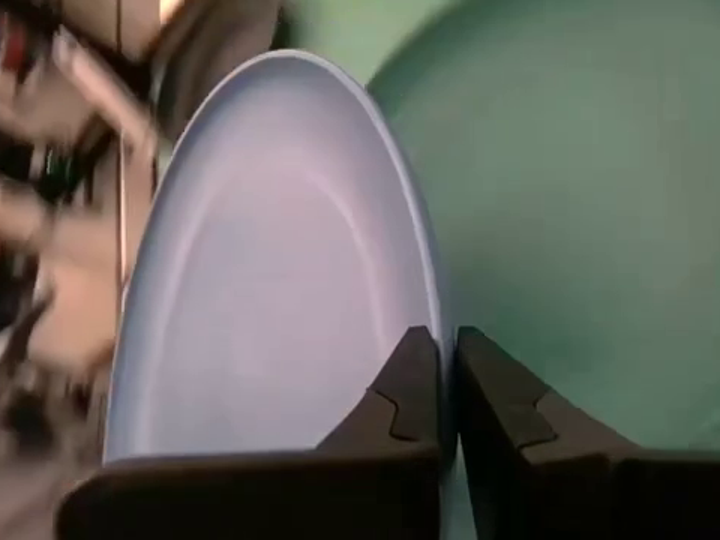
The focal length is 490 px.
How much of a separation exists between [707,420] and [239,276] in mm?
196

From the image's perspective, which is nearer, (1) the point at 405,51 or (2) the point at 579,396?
(2) the point at 579,396

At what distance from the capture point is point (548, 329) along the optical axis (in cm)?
23.0

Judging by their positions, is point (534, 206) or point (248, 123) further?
point (534, 206)

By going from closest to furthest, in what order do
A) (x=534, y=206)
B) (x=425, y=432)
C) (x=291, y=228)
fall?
(x=425, y=432)
(x=291, y=228)
(x=534, y=206)

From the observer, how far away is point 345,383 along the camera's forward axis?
137 millimetres

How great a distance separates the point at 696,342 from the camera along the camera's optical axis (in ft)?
0.634

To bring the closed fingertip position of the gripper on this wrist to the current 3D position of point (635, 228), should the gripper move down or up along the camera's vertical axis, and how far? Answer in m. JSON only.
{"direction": "up", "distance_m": 0.038}

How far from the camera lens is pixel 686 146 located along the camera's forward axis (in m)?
0.213

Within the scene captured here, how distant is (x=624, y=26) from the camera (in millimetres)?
245

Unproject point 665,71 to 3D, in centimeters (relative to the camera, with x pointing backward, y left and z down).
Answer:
(-22.6, -15.0, -9.8)

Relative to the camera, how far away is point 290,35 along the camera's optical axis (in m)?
0.452

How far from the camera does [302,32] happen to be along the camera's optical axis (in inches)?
17.37

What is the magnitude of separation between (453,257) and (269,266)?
126mm

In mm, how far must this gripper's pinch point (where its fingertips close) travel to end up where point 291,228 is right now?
83

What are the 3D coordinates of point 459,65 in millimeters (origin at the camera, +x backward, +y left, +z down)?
(-286, -60, -122)

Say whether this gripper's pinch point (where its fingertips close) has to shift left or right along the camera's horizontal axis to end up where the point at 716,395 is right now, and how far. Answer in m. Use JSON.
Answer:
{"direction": "right", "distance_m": 0.125}

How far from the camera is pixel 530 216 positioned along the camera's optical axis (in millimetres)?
252

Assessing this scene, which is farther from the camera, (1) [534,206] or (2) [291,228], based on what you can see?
(1) [534,206]

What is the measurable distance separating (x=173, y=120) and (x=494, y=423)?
0.539 m

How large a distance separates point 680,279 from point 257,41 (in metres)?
0.426

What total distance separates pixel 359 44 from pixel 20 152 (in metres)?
0.554

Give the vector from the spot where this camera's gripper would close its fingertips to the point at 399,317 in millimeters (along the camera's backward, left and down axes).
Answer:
(-14, 10, -7)

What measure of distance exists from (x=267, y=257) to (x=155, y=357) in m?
0.096

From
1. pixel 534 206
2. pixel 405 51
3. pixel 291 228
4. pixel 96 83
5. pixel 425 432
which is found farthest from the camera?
pixel 96 83

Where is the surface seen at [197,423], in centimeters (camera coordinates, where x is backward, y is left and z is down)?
(-20.1, 6.5, 6.2)

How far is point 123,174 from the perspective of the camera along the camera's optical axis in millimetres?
642
